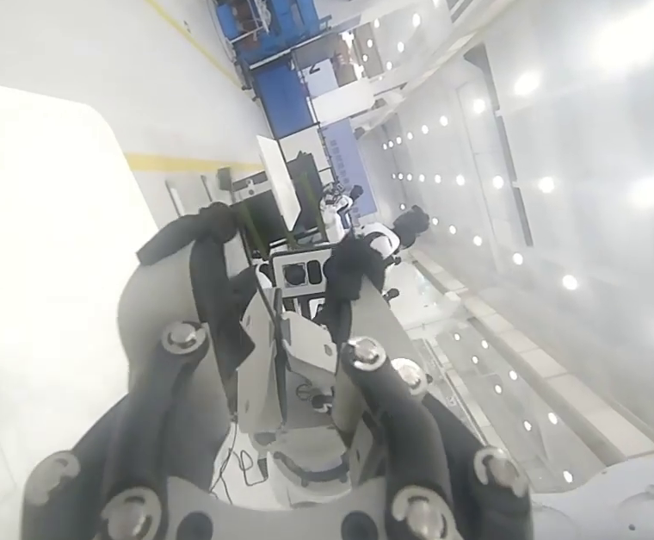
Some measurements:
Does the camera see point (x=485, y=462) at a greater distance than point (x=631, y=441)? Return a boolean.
False
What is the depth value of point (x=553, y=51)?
4.89 metres
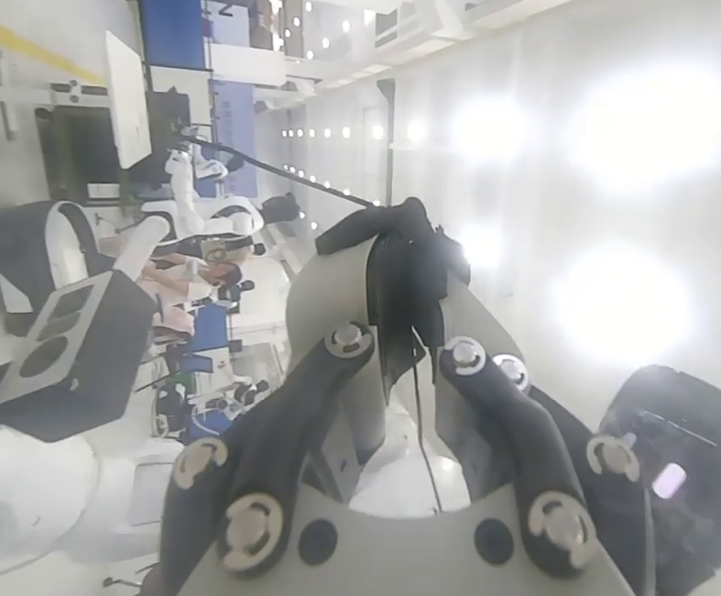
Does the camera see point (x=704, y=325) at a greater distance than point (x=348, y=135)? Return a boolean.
False
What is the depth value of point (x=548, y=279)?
4.95 metres
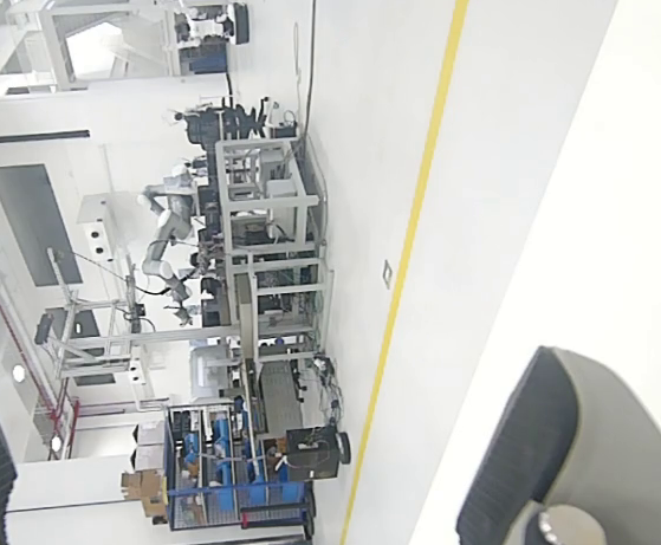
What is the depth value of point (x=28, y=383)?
7.05 metres
